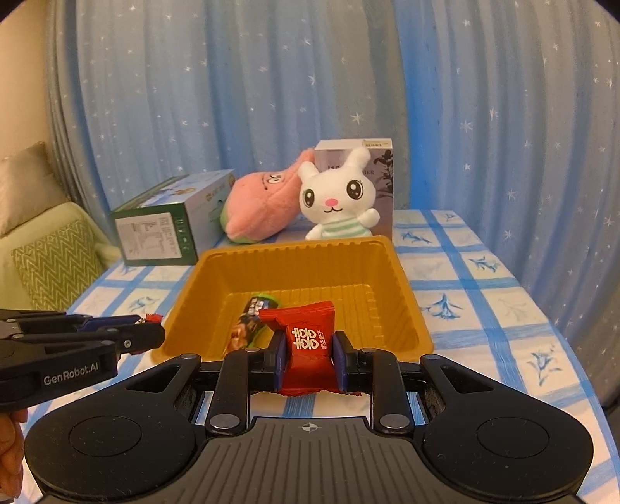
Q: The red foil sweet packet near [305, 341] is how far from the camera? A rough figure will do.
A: The red foil sweet packet near [305, 341] sits about 13 centimeters away.
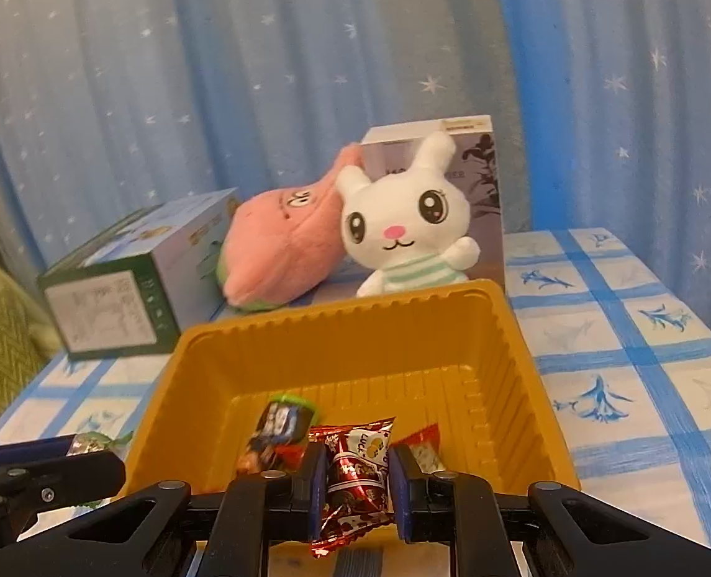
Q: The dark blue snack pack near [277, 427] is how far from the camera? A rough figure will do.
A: The dark blue snack pack near [277, 427] sits about 34 centimeters away.
